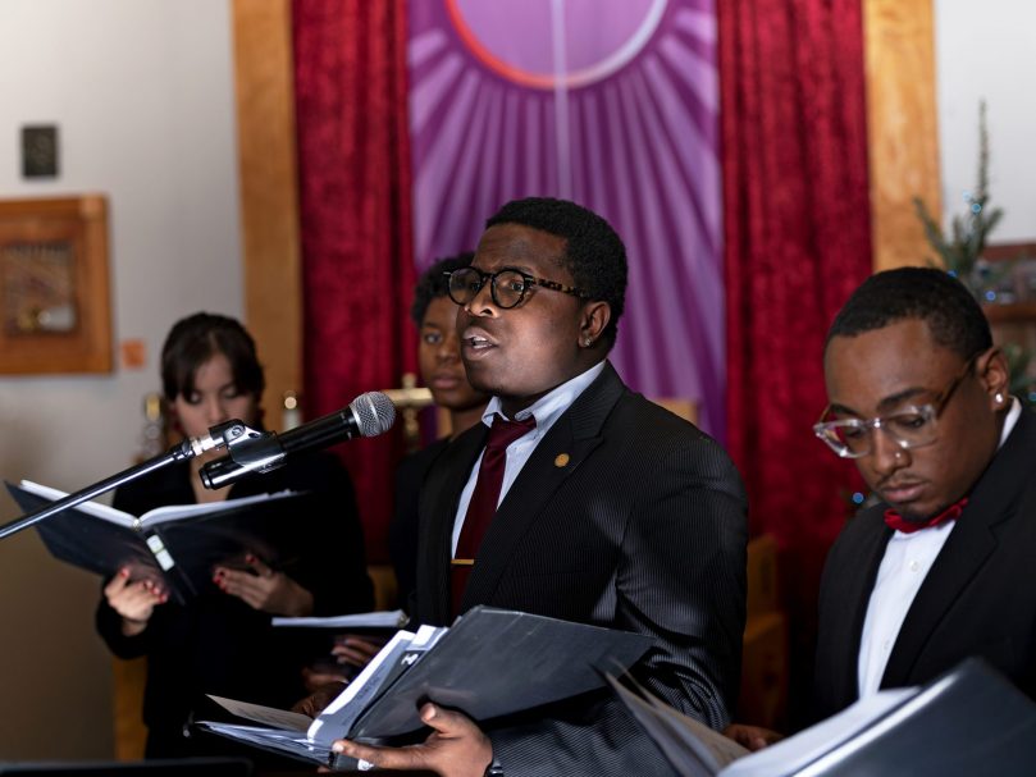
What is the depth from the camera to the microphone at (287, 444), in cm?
192.0
